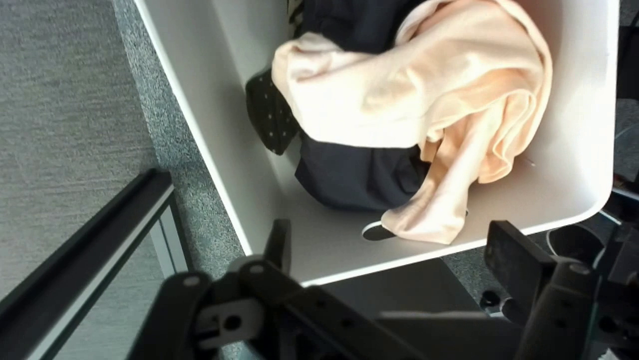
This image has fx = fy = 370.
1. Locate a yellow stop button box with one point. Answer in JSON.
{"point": null}
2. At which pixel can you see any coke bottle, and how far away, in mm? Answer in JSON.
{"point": null, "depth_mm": null}
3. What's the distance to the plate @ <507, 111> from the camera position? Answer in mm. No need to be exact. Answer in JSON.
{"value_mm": null}
4. Estimate depth: the black clothing @ <359, 174>. Answer in mm. No need to be exact. Answer in JSON.
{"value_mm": 296}
